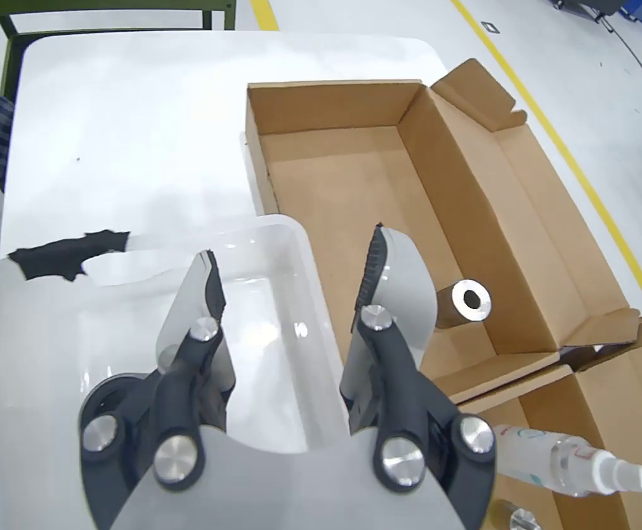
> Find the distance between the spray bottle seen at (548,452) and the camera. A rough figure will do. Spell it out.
eight inches
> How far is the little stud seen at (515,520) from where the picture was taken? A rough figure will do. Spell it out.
nine inches
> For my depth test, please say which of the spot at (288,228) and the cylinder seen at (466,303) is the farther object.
the cylinder seen at (466,303)
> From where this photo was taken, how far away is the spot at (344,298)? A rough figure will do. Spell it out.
twelve inches
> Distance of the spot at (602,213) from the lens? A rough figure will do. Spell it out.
sixty-one inches
